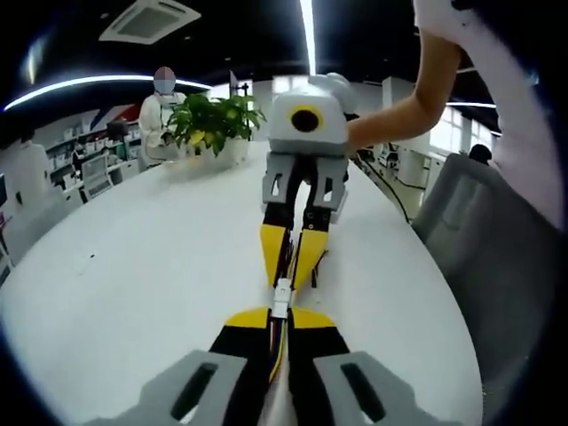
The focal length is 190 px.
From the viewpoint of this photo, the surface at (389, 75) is 334.2 cm away.
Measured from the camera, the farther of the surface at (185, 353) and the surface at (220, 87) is the surface at (220, 87).
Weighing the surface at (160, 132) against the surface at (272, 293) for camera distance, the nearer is the surface at (272, 293).
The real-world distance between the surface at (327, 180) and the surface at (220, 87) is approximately 644.2 cm.
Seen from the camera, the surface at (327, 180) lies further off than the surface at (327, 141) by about 3.2 cm.
